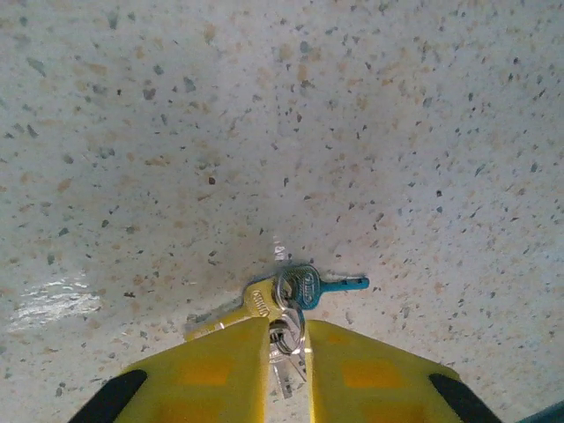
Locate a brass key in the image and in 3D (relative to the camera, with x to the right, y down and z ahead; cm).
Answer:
[256, 300], at (-0.8, 2.9, 11.0)

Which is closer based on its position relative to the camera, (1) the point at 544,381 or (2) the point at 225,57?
(2) the point at 225,57

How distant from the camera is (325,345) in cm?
7.4

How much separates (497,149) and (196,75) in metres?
0.111

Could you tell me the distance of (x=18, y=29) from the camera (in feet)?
0.238

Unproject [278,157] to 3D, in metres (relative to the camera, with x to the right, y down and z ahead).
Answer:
(-0.001, -0.016, 0.100)

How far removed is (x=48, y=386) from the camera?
0.325 ft

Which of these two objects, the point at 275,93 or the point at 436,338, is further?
the point at 436,338

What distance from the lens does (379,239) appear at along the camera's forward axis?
12.2 centimetres

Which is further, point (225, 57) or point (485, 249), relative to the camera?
point (485, 249)

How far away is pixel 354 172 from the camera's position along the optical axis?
110 mm

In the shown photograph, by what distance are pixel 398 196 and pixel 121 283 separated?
3.64 inches

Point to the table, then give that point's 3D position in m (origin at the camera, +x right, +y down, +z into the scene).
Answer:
(264, 106), at (-0.005, -0.029, 0.094)

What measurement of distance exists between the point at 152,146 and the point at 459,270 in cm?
12.6

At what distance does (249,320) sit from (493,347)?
14.3cm

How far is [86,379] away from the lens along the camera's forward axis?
0.102 metres

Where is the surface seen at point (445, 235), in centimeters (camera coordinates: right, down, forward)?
(6.3, 1.0, 13.2)

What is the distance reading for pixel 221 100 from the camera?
0.090 m

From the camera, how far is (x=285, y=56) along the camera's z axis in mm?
92
